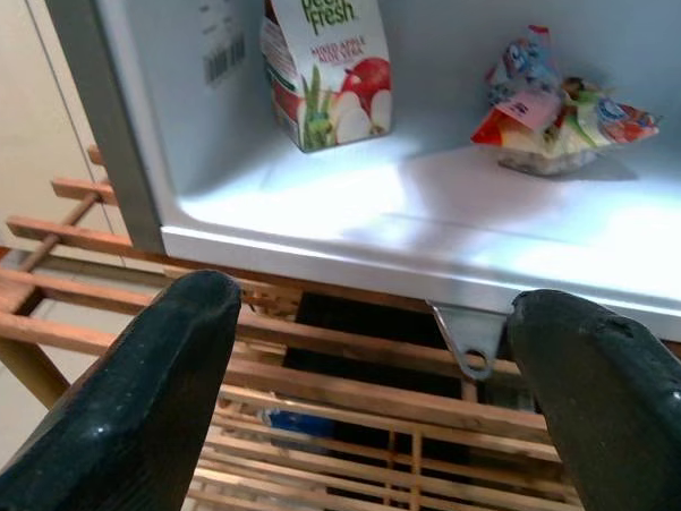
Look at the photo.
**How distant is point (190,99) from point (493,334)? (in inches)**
8.4

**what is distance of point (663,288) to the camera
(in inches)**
9.3

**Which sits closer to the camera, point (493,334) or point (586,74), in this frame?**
point (493,334)

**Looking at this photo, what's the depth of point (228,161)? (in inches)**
11.4

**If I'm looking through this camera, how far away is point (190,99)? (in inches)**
9.9

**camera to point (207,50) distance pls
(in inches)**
10.2

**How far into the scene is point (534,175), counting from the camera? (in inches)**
11.9

